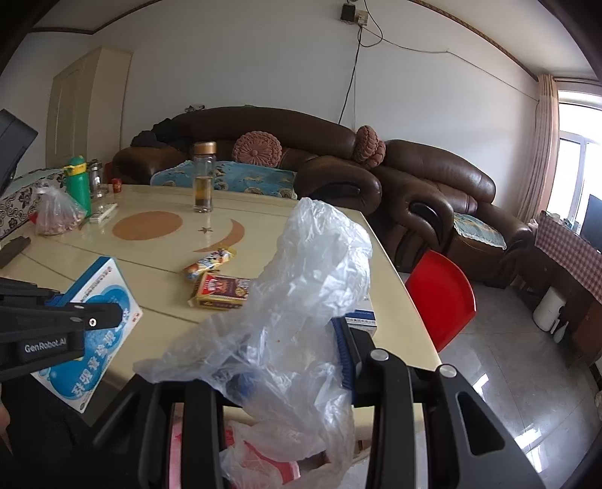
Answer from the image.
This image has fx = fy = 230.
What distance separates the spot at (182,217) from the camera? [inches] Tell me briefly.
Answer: The depth is 22.7 inches.
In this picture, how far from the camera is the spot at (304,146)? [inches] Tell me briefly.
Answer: Roughly 64.9 inches.
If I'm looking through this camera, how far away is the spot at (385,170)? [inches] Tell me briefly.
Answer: Estimated at 61.4 inches.
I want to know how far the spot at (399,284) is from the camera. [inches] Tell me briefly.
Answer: It's 17.5 inches away.
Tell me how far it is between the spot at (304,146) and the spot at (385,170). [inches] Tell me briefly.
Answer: ~25.3 inches
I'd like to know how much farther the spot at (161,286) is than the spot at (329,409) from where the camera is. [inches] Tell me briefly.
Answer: 10.4 inches behind.
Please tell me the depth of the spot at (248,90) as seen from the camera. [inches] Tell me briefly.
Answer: Close to 65.4 inches.
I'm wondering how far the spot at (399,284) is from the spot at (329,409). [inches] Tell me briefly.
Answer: Roughly 16.9 inches in a straight line.
